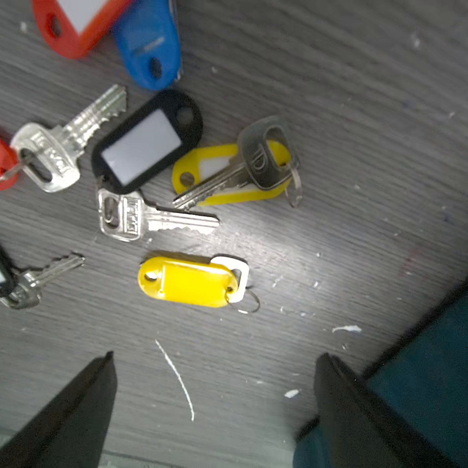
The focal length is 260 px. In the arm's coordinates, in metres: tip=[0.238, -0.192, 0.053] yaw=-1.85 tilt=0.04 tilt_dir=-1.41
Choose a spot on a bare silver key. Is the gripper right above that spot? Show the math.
Bare silver key: pixel (129, 217)
Going straight down, the gripper lands at: (206, 299)
Offset right in the picture ≈ -0.032 m
Offset up in the picture ≈ 0.041 m
Picture right, in the arm's axes = (cos(yaw), sin(yaw)) = (cos(-1.85), sin(-1.85)) = (-0.276, -0.961)
Picture up, in the arm's axes = (-sin(yaw), cos(yaw)) = (0.961, -0.276)
Move = offset right × picture right + offset up × picture up = -0.032 × (-0.276, -0.961) + 0.041 × (0.961, -0.276) = (0.048, 0.019) m
Goal = tip + move = (0.238, -0.192) + (0.048, 0.019) = (0.286, -0.173) m
Distance to move = √(0.048² + 0.019²) = 0.052 m
Lined up (within 0.02 m)? 0.052 ≥ 0.02, so no
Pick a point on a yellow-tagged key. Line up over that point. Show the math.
Yellow-tagged key: pixel (194, 283)
Going straight down, the gripper lands at: (206, 299)
Offset right in the picture ≈ -0.006 m
Offset up in the picture ≈ 0.009 m
Picture right, in the arm's axes = (cos(yaw), sin(yaw)) = (cos(-1.85), sin(-1.85)) = (-0.276, -0.961)
Picture up, in the arm's axes = (-sin(yaw), cos(yaw)) = (0.961, -0.276)
Move = offset right × picture right + offset up × picture up = -0.006 × (-0.276, -0.961) + 0.009 × (0.961, -0.276) = (0.010, 0.003) m
Goal = tip + move = (0.238, -0.192) + (0.010, 0.003) = (0.248, -0.189) m
Distance to move = √(0.010² + 0.003²) = 0.010 m
Lined up before moving (within 0.02 m)? 0.010 < 0.02, so yes
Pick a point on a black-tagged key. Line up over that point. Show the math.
Black-tagged key: pixel (160, 132)
Going straight down, the gripper lands at: (206, 299)
Offset right in the picture ≈ -0.016 m
Offset up in the picture ≈ 0.074 m
Picture right, in the arm's axes = (cos(yaw), sin(yaw)) = (cos(-1.85), sin(-1.85)) = (-0.276, -0.961)
Picture up, in the arm's axes = (-sin(yaw), cos(yaw)) = (0.961, -0.276)
Move = offset right × picture right + offset up × picture up = -0.016 × (-0.276, -0.961) + 0.074 × (0.961, -0.276) = (0.076, -0.005) m
Goal = tip + move = (0.238, -0.192) + (0.076, -0.005) = (0.314, -0.197) m
Distance to move = √(0.076² + (-0.005)²) = 0.076 m
Lined up before moving (within 0.02 m)? 0.076 ≥ 0.02, so no
